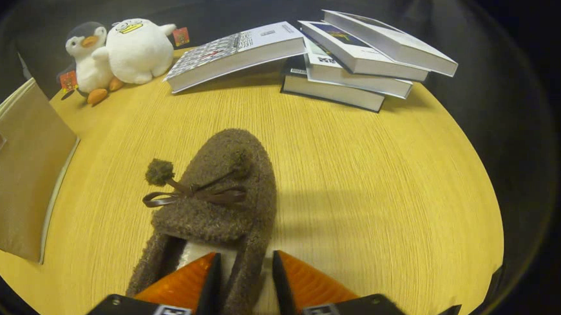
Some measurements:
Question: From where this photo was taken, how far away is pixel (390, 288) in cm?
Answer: About 14.0 centimeters

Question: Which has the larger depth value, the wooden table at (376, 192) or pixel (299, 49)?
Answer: Pixel (299, 49)

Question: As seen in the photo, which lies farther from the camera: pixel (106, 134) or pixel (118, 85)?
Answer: Pixel (118, 85)

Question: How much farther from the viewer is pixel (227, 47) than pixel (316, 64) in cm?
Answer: About 5.1 centimeters

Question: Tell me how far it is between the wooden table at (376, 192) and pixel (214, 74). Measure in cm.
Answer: About 30.3 centimeters

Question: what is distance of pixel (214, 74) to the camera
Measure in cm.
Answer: About 30.1 centimeters

